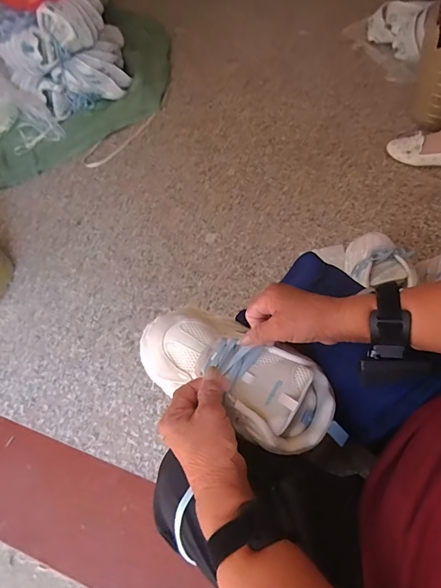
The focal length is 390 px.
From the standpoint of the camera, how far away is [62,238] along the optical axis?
1259mm

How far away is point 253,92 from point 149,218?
584 millimetres

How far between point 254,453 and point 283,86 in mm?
1342

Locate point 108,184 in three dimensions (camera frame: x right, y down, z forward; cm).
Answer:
(-32.8, -32.5, 134.5)

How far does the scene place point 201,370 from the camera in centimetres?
43.7

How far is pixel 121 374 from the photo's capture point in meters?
0.980

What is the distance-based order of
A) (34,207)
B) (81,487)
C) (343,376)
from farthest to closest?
(34,207), (81,487), (343,376)

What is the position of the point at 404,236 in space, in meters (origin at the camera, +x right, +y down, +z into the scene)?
(0.486, -0.144, 0.979)

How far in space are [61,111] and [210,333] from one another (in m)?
1.350

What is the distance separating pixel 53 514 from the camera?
2.744 feet

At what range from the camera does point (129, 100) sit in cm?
146.3

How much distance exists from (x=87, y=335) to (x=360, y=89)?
1.138 meters

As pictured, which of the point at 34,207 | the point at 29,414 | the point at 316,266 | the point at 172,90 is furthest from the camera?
the point at 172,90

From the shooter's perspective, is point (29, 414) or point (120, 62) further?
point (120, 62)

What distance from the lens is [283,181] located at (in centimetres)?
118.4

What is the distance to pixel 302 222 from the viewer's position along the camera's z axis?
42.92 inches

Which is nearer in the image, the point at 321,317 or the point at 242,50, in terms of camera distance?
the point at 321,317

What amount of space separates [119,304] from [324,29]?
1260 millimetres

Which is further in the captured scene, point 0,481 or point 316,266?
point 0,481

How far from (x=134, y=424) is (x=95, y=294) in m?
0.382

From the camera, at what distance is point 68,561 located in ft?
2.566

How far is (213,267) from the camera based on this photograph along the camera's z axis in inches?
42.67

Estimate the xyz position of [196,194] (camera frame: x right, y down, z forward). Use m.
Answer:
(-0.053, -0.284, 1.238)
